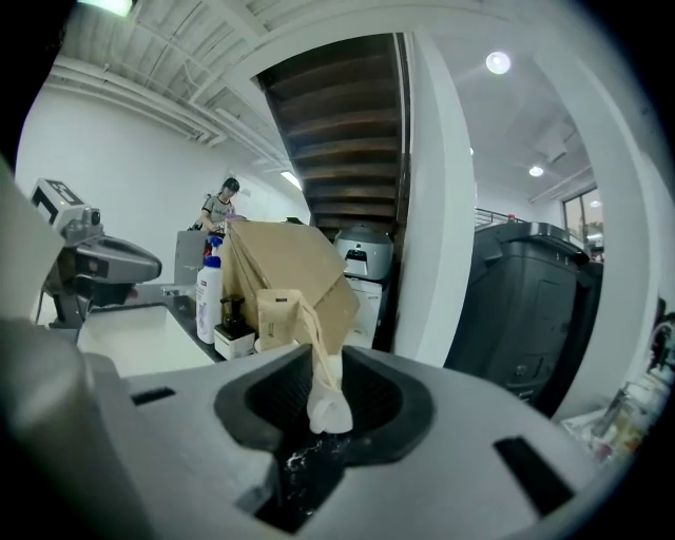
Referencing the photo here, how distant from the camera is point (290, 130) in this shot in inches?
54.56

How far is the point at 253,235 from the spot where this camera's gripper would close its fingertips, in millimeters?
309

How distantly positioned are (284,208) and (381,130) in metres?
2.693

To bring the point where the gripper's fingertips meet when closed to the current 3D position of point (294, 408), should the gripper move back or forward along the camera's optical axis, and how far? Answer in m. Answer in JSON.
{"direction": "back", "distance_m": 0.033}

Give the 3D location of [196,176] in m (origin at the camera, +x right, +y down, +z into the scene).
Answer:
(-1.952, -1.320, 1.692)

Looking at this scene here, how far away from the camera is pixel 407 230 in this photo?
1.804 m

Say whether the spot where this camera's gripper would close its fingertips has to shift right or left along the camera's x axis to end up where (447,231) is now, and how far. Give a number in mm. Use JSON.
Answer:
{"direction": "right", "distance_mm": 330}

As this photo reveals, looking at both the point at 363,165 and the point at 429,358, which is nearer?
the point at 429,358

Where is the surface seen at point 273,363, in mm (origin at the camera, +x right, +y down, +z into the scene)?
(-31, 52, 76)

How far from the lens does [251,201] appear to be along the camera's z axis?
264.7cm

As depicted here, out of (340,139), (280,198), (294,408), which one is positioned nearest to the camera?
(294,408)

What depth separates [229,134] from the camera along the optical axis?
1551 millimetres

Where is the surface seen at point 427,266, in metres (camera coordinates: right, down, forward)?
(0.351, -0.006, 0.530)

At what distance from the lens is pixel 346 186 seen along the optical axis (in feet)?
6.156

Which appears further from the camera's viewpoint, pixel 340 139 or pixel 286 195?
pixel 286 195

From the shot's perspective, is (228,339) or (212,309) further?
(212,309)

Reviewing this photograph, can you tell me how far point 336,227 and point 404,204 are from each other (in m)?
1.039

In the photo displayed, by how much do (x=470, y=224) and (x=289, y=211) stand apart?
3692 millimetres

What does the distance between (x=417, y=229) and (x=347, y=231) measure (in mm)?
570

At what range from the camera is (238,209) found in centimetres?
247.4

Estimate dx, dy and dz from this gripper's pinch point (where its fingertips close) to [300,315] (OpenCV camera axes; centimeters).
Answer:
(-3.0, 0.3, 7.3)

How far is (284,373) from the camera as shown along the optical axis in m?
0.073

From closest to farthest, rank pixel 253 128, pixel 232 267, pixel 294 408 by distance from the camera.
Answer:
1. pixel 294 408
2. pixel 232 267
3. pixel 253 128

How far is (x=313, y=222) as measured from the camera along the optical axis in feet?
8.016

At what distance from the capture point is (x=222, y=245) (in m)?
0.339

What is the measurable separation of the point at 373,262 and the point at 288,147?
157.2 centimetres

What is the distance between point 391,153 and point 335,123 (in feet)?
2.007
